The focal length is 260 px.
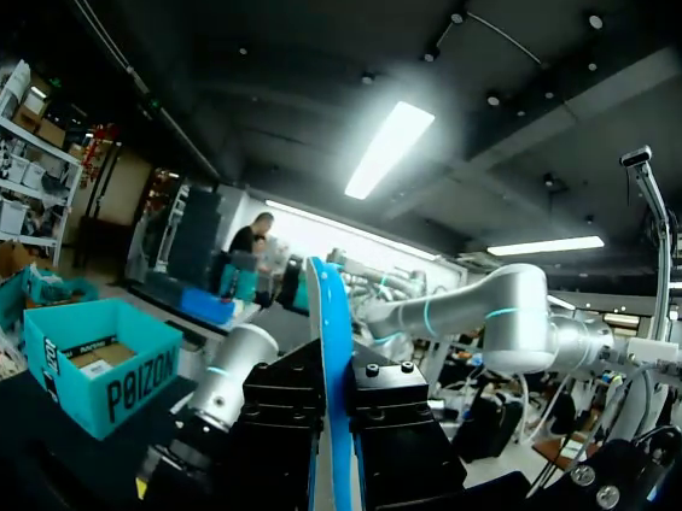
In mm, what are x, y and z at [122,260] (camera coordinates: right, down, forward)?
(-3585, 107, 3056)

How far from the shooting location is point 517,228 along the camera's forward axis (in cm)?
335.2

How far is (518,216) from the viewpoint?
3.02m

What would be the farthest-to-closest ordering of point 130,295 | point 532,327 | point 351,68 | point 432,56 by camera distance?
point 351,68 > point 432,56 > point 130,295 > point 532,327

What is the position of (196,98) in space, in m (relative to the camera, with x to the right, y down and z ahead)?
(-1.893, -2.071, 2.482)

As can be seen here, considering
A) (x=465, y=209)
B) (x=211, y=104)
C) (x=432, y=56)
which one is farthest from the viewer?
(x=465, y=209)

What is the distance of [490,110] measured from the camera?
5.494 ft

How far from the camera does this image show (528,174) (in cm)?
226.0

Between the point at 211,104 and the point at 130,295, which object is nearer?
the point at 130,295

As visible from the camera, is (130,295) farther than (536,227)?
No

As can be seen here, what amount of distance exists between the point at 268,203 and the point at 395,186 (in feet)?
8.11

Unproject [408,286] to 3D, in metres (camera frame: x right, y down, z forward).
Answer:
(0.372, 0.170, 1.367)

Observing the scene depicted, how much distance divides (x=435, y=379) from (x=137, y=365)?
2208 mm

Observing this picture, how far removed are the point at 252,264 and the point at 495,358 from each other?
191.7cm

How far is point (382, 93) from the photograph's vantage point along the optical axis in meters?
2.04

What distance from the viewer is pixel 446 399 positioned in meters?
1.95

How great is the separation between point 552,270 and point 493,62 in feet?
15.39

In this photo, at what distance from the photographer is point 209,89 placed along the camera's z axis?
2.45m

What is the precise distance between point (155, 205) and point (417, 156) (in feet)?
13.04

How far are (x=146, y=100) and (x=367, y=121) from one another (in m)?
2.90

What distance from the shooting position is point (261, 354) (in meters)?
0.41

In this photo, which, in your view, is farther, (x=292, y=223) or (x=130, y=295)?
(x=292, y=223)

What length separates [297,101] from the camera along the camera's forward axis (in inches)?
97.99
